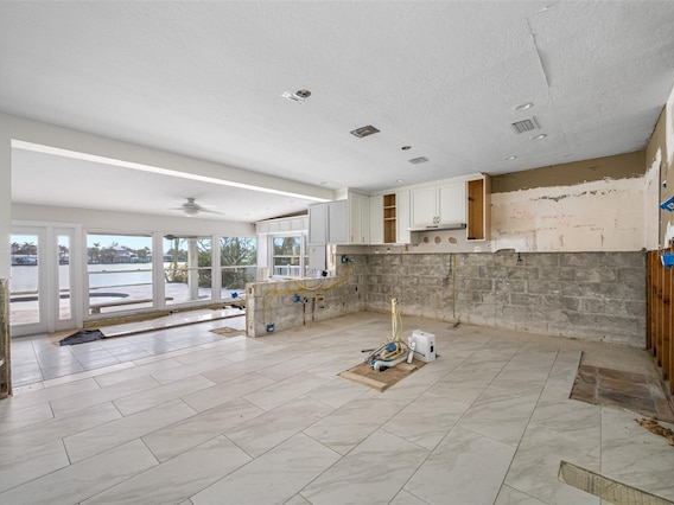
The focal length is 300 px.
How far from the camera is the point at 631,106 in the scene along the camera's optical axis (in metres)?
2.99

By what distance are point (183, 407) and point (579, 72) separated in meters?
4.25

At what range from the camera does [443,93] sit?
2.64 m

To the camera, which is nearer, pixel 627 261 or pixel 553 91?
pixel 553 91

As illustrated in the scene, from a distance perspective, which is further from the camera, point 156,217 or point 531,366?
point 156,217

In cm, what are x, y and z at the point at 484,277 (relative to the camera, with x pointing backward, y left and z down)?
(-562, -264, 46)

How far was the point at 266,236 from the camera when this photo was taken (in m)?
9.14

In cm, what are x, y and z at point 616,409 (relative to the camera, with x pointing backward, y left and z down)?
(-275, -239, 136)

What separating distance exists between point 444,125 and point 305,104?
1537 mm

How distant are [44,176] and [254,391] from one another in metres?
4.46

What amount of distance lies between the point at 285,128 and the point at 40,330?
6.08 meters

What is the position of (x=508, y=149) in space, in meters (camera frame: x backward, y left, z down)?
(-4.14, -2.25, -1.36)

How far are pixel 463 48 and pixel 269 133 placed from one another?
6.65ft

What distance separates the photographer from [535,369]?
3.62 meters

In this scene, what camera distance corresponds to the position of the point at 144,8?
1.60m

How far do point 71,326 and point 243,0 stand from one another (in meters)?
6.92

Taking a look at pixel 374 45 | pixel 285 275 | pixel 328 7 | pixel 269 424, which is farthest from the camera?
pixel 285 275

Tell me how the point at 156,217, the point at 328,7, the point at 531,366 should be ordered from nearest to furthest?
the point at 328,7 → the point at 531,366 → the point at 156,217

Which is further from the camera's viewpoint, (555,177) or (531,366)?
(555,177)

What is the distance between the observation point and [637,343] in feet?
14.6

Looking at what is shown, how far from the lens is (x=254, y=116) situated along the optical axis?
2924 mm

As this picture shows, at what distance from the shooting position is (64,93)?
2346 mm

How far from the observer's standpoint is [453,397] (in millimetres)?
2911
